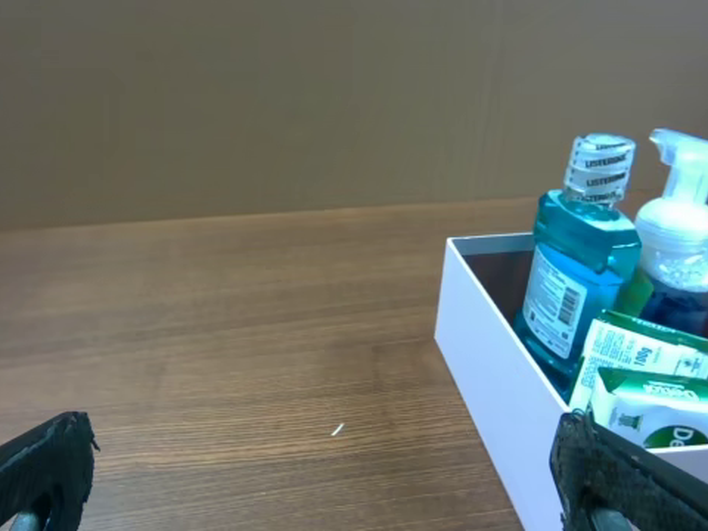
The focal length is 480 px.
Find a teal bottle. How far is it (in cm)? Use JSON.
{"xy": [587, 245], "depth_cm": 27.1}
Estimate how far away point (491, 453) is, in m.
0.289
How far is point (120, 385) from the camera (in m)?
0.354
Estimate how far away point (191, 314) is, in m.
0.428
